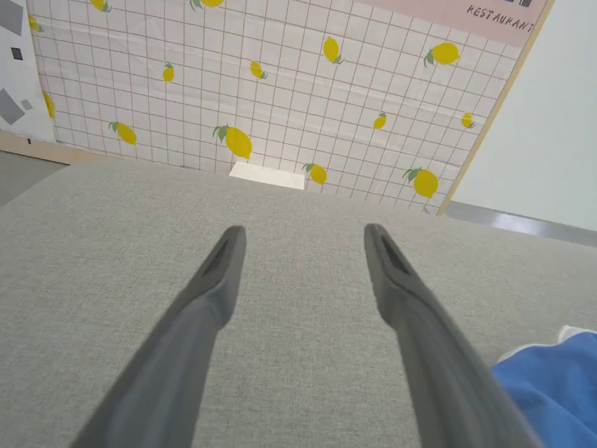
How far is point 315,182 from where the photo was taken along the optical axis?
3.147ft

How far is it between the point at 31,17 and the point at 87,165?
0.674 metres

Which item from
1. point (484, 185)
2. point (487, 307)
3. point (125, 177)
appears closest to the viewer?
point (487, 307)

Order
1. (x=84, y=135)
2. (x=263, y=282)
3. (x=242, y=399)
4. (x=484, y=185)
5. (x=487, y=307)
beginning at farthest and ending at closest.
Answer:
1. (x=484, y=185)
2. (x=84, y=135)
3. (x=487, y=307)
4. (x=263, y=282)
5. (x=242, y=399)

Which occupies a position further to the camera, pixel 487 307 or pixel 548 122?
pixel 548 122

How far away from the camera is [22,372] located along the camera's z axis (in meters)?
0.181

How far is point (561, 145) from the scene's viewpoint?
102.9 cm

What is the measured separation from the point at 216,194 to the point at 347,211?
0.569 feet

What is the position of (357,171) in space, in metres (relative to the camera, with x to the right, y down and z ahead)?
(0.177, -0.163, 0.932)

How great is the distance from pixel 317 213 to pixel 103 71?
0.788 metres

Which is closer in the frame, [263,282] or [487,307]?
[263,282]

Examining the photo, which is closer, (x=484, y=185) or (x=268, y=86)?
(x=268, y=86)

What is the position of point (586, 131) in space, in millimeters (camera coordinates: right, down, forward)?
(969, -310, 995)

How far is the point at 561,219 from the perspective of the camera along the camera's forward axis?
3.941 ft

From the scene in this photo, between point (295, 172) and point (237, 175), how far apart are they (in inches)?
7.26

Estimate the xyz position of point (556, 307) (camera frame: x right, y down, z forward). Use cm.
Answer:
(27.4, 8.9, 32.4)

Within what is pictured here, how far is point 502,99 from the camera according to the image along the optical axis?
0.794 metres

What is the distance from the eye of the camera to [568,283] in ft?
1.211

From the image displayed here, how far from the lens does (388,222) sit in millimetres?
406

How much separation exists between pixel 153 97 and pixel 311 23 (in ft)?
1.537

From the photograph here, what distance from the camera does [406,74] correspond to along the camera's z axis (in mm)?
772

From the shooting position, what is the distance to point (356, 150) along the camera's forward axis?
894 millimetres

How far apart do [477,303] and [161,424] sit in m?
0.322
